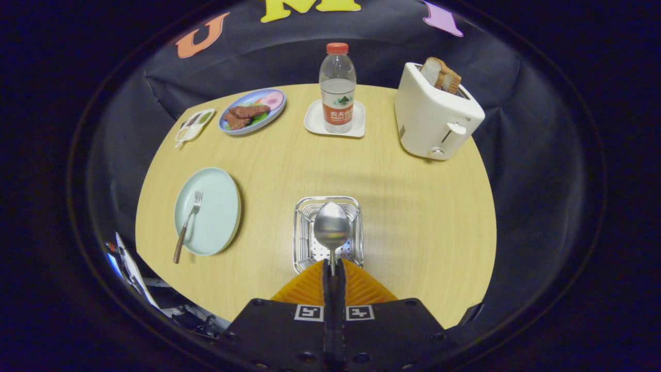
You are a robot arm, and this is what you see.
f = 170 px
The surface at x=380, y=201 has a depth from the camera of 11.3 inches.
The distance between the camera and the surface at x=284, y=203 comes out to 11.5 inches.
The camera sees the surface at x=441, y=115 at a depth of 7.2 inches.
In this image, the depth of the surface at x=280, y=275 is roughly 9.4 inches.
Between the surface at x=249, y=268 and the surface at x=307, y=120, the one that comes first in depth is the surface at x=249, y=268.
